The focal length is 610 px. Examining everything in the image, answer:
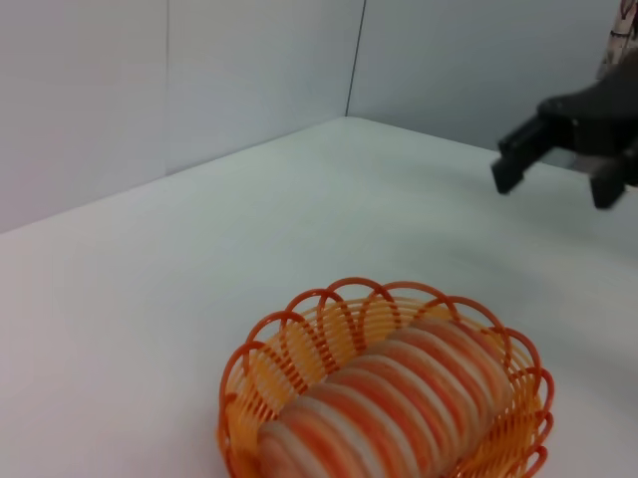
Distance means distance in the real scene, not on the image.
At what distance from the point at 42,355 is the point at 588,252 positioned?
428 millimetres

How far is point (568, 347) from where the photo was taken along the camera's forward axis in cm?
38.4

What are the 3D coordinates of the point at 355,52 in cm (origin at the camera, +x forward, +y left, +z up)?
(82.3, -5.8, 25.7)

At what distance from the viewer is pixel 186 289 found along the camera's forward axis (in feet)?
1.278

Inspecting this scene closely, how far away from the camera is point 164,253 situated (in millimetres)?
429

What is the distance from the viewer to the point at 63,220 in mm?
457

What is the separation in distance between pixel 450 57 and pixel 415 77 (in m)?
0.052

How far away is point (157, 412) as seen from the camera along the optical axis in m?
0.288

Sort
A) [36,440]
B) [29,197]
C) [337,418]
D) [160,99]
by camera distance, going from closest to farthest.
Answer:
[337,418]
[36,440]
[29,197]
[160,99]

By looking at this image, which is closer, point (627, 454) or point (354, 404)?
point (354, 404)

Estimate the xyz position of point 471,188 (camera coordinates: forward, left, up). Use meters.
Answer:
(0.635, -0.165, 0.056)

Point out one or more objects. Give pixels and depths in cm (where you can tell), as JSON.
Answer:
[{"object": "basket", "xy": [253, 373], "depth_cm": 26.9}, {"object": "bread", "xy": [393, 398]}]

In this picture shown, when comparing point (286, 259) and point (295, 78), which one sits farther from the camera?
point (295, 78)

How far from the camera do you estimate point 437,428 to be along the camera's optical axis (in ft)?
0.739

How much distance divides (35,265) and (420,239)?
0.290 metres

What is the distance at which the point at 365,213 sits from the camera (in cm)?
53.9

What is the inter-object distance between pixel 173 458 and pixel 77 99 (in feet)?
0.950

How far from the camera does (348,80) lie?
0.828 m
